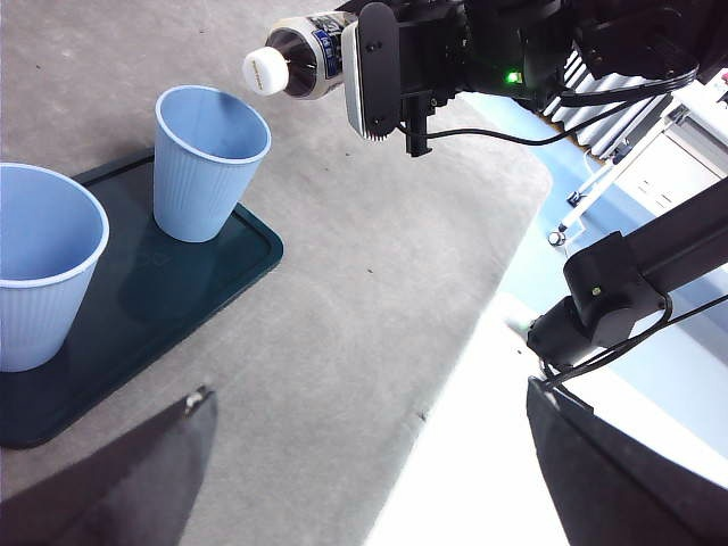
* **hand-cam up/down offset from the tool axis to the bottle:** Up 3.3 inches.
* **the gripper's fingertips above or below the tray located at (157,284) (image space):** Below.
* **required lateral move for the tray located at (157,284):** Left.
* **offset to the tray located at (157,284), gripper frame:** Left 6.7 inches, then down 3.1 inches, then forward 10.7 inches.
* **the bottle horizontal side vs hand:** Left.
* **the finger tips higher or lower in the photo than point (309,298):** Lower.
